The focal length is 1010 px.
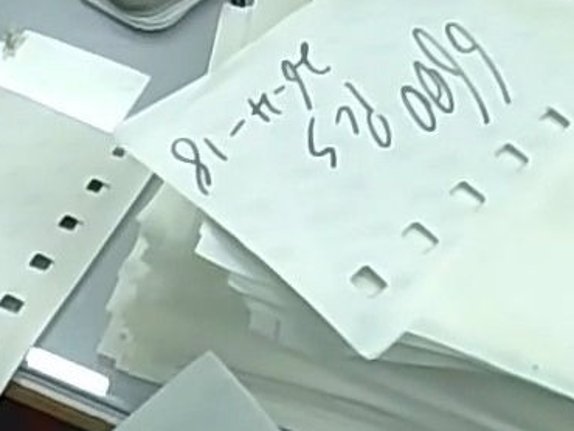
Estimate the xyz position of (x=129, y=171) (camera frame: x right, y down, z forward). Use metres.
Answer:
(-0.108, -0.030, 0.686)

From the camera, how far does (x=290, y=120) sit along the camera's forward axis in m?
0.511

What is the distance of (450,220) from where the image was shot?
48.7cm

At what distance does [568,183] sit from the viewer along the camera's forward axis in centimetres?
51.5

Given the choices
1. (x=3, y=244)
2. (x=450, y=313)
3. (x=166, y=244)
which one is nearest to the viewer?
(x=450, y=313)

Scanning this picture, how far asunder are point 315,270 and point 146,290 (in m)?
0.125

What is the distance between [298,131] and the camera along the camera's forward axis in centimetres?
50.6

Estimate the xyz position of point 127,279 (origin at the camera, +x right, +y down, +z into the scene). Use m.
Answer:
(-0.091, 0.037, 0.566)

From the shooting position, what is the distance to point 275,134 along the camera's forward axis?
0.503 m

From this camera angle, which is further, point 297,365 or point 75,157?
point 75,157

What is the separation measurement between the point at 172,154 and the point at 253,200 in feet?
0.160

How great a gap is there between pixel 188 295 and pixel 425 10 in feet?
0.676

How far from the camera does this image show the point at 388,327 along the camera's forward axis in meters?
0.451

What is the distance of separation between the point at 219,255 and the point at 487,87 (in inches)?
7.01

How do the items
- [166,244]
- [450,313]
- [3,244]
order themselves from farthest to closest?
1. [3,244]
2. [166,244]
3. [450,313]

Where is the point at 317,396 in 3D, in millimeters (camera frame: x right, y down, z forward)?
(16, 100, 561)

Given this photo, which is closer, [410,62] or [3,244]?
[410,62]

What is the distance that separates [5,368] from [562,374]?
0.323 metres

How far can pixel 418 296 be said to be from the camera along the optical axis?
18.19 inches

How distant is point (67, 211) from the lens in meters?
0.667

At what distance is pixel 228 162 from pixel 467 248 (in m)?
0.119

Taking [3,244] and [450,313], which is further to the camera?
[3,244]

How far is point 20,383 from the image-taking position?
599 mm
